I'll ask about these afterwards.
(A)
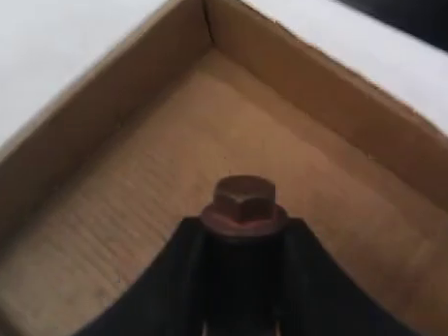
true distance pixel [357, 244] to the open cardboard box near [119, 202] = 100 mm
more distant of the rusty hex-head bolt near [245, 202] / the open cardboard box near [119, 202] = the open cardboard box
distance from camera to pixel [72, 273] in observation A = 198 mm
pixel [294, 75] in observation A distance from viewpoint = 194 mm
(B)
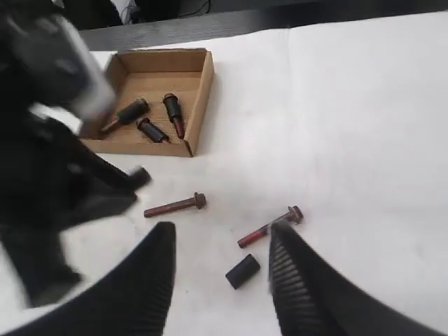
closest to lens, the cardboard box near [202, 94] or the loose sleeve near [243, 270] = the loose sleeve
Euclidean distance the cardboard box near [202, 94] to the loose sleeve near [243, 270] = 226 mm
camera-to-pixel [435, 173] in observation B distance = 373 mm
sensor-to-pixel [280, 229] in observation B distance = 111 mm
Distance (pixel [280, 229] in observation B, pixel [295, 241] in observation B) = 10 mm
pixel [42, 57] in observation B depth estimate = 160 mm
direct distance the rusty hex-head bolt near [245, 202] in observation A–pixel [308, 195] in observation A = 106 mm
